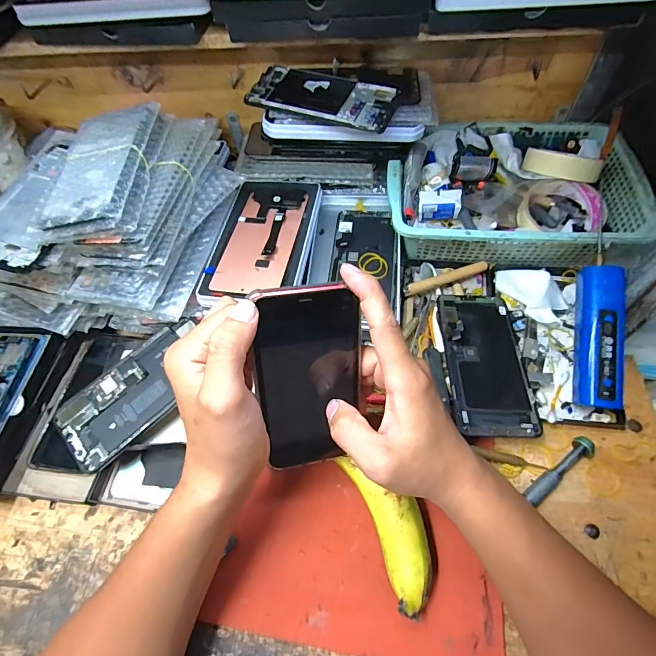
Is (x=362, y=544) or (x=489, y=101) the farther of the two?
(x=489, y=101)

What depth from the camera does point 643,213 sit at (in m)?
0.40

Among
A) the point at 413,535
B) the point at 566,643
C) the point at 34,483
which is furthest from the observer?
the point at 34,483

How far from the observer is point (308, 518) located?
33.5 centimetres

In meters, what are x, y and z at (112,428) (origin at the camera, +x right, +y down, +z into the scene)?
(-0.192, 0.090, 0.349)

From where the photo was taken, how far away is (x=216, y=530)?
25.1 cm

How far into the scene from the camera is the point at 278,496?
1.128 feet

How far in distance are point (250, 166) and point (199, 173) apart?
92mm

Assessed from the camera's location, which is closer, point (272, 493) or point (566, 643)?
point (566, 643)

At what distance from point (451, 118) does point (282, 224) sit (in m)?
0.25

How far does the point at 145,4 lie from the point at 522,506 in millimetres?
506

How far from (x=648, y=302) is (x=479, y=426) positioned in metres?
0.19

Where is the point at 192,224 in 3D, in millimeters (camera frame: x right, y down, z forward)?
(-137, -105, 397)

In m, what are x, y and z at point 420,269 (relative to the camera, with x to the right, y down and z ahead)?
(0.110, -0.069, 0.460)

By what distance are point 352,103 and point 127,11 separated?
0.708ft

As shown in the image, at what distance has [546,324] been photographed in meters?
0.41

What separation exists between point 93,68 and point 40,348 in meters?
0.33

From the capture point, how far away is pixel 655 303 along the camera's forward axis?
13.47 inches

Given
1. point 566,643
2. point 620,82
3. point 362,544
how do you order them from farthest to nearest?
point 620,82 > point 362,544 > point 566,643

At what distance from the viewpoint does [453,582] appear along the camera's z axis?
30.3 centimetres

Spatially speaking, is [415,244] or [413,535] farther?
[415,244]

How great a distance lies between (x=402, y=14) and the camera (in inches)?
13.30

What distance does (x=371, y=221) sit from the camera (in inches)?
18.42
